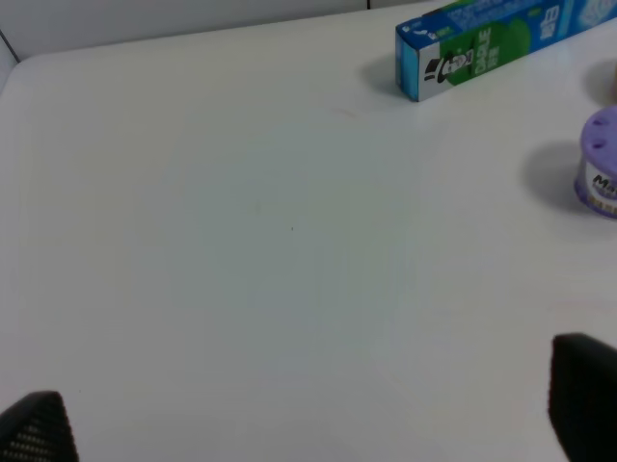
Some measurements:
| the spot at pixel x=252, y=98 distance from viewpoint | 58.2 cm |
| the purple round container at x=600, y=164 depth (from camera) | 41.4 cm |
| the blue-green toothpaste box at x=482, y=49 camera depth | 54.0 cm |
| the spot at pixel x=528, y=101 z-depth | 54.1 cm |
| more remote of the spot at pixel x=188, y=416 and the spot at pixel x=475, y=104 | the spot at pixel x=475, y=104 |
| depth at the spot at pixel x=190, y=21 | 65.3 cm |
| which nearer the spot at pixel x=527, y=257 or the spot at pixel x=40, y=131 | the spot at pixel x=527, y=257 |
